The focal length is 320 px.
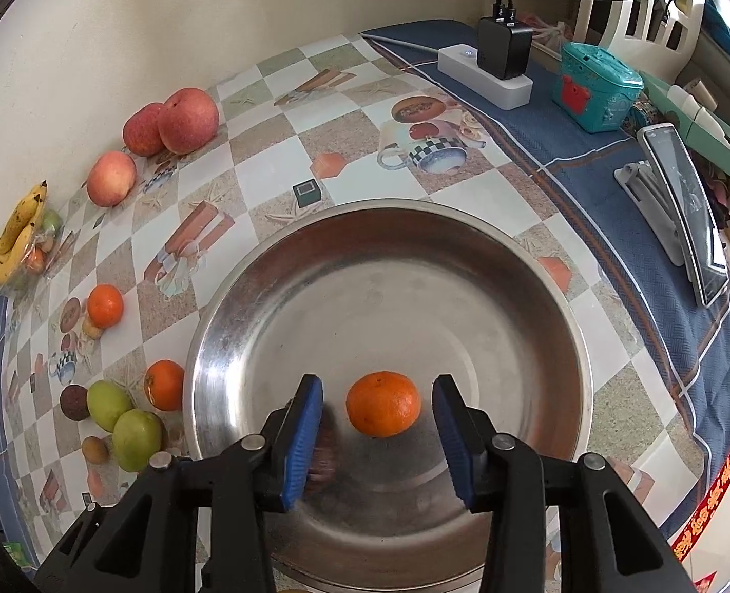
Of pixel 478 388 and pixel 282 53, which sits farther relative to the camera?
pixel 282 53

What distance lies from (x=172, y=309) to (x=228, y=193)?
110 millimetres

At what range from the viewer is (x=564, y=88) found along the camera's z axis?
230 mm

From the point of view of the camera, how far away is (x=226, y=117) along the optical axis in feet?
1.046

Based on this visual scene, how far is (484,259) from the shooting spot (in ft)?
0.590

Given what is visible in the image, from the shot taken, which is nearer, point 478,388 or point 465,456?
point 465,456

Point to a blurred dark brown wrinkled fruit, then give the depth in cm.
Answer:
[325, 450], 16.9 cm

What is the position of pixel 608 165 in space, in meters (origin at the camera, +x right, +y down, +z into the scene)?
(0.235, -0.130, 0.219)

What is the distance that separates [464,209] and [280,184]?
0.149 m

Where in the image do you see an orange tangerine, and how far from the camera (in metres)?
[382, 404], 0.134 metres

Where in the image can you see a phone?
(684, 206)

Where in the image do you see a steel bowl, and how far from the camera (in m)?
[479, 267], 0.184 m

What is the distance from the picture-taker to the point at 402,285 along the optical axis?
200 millimetres

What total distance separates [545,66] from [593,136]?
16.5 cm

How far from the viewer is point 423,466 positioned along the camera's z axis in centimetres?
15.8

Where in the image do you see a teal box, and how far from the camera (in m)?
[599,85], 0.187 m

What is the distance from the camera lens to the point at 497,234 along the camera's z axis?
0.170m

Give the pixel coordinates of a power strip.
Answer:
[483,75]

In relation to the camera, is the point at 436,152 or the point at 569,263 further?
the point at 436,152

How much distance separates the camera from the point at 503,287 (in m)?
0.178

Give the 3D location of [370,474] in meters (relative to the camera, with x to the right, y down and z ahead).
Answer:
(0.002, 0.102, 0.160)

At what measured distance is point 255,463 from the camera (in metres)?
0.068

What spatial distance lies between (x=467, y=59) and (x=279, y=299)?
12.51 inches
